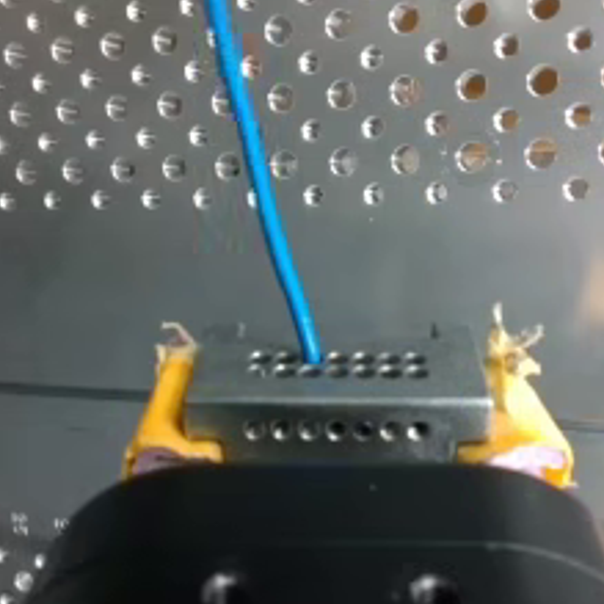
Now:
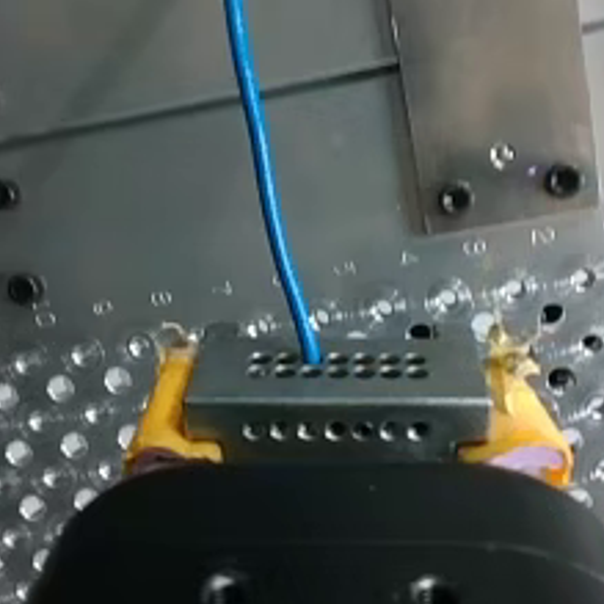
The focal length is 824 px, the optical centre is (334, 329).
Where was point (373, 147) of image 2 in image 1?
out of view
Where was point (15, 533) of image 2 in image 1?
out of view
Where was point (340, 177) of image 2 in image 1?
out of view
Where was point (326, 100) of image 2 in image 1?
out of view
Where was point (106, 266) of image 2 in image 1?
out of view
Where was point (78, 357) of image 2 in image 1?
out of view
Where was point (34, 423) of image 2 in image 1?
out of view
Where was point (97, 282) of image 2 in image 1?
out of view
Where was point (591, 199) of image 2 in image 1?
out of view
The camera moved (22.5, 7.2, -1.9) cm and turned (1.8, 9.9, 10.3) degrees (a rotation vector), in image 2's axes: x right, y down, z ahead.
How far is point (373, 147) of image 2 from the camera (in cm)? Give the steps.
Match in image 1: out of view, so can't triangulate
Depth by eye ~ 24.6 cm
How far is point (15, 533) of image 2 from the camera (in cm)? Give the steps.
Match in image 1: out of view, so can't triangulate
Depth by eye ~ 29.0 cm
